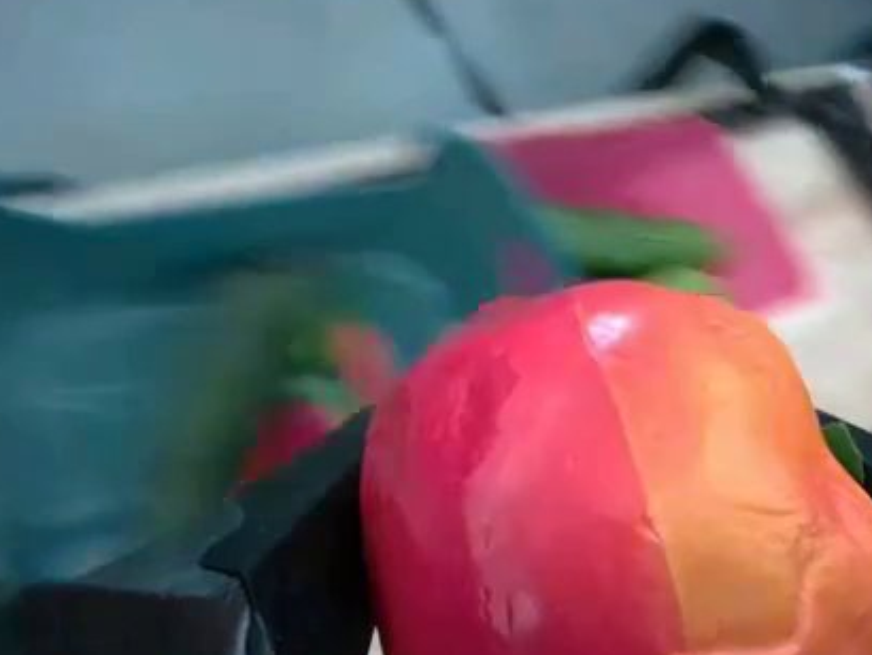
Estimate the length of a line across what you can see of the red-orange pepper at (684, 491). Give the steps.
Physical size ~ 5.5 cm
Endpoints: (362, 491), (862, 491)
Size in pixels = 862 - 362 = 500 px
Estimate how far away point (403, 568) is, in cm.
7.1
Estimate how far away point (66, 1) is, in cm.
121.8
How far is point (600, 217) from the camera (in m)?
0.364
